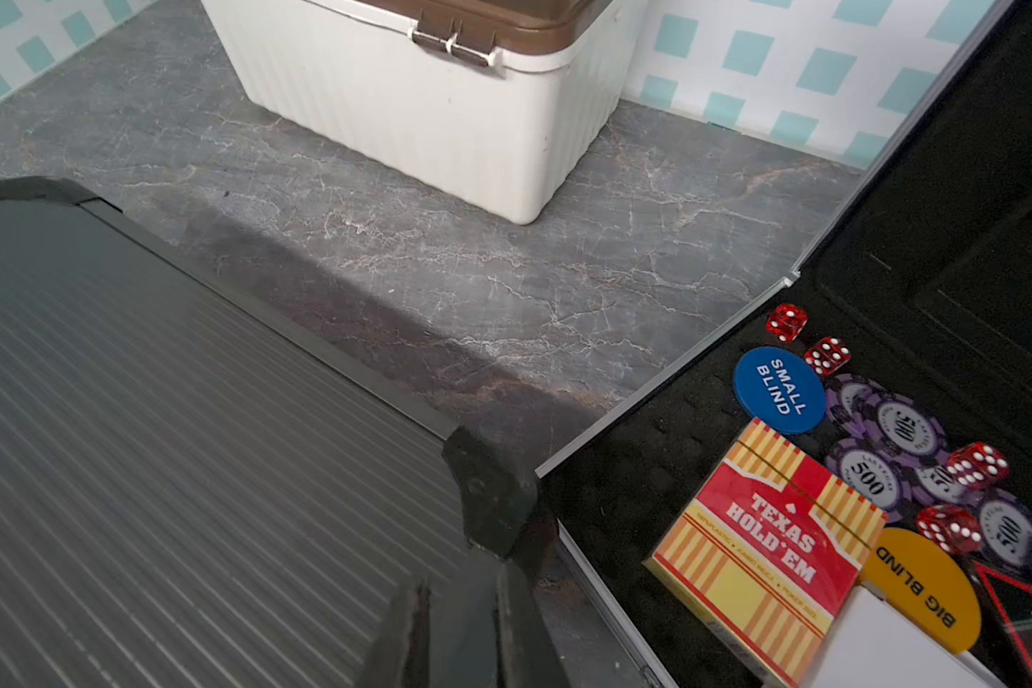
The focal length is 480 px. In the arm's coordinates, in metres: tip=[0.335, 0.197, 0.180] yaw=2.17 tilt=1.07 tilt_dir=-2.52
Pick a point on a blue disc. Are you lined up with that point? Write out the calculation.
Blue disc: pixel (780, 390)
Going straight down, the gripper lands at: (475, 665)
Gap right in the picture ~ 0.175 m
Gap up in the picture ~ 0.124 m
Picture right, in the arm's axes = (cos(yaw), sin(yaw)) = (cos(2.17), sin(2.17)) = (-0.564, 0.826)
Picture up, in the arm's axes = (-sin(yaw), cos(yaw)) = (-0.826, -0.564)
Move = gap right * picture right + gap up * picture up = 0.175 * (-0.564, 0.826) + 0.124 * (-0.826, -0.564) = (-0.201, 0.075) m
Target = tip + move = (0.335, 0.197) + (-0.201, 0.075) = (0.134, 0.272) m
Distance to move = sqrt((-0.201)**2 + 0.075**2) = 0.215 m
Lined up (within 0.02 m)? 0.215 >= 0.02, so no
